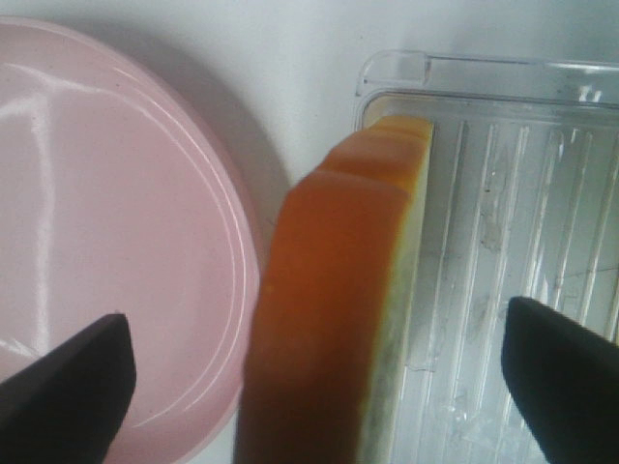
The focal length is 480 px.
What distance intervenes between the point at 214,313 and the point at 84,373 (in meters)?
0.129

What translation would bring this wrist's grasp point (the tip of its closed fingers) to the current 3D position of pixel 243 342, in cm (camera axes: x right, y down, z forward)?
(-3.0, 2.5, 9.5)

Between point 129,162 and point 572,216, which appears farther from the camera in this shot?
point 129,162

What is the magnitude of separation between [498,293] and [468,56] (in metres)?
0.099

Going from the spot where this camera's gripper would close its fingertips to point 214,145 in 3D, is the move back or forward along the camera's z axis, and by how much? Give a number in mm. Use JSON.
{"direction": "forward", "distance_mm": 82}

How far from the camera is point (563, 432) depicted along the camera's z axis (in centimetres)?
9.6

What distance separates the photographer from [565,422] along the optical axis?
0.095 metres

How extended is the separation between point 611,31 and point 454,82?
0.058 metres

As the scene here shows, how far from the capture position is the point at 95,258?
230 mm

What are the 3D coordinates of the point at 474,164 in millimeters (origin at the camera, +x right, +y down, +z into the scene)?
(68, -21, 201)

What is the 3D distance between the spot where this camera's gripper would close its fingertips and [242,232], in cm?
9.8

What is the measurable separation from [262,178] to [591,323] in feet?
0.500

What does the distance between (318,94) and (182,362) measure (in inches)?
5.55

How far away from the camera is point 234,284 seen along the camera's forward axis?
0.221 metres

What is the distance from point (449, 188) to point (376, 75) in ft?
0.184

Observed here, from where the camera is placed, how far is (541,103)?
19.1 centimetres

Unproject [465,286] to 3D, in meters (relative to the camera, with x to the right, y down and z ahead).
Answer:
(0.068, 0.031, 0.211)

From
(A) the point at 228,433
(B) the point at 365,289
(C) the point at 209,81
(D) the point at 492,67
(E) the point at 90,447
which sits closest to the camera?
(B) the point at 365,289

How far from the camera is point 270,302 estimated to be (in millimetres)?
77

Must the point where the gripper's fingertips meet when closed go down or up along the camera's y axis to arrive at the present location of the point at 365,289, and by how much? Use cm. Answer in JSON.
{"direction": "up", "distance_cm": 2.0}

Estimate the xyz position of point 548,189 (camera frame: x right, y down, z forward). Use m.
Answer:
(0.097, -0.010, 0.197)

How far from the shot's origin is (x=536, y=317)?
10.5 centimetres

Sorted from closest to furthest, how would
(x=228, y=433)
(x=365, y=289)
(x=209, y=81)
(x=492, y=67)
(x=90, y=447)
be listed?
1. (x=365, y=289)
2. (x=90, y=447)
3. (x=492, y=67)
4. (x=209, y=81)
5. (x=228, y=433)

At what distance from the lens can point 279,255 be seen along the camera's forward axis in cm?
8.0

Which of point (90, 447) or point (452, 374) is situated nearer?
point (90, 447)

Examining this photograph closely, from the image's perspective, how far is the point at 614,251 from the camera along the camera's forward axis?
0.645 ft

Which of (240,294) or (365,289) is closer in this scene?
(365,289)
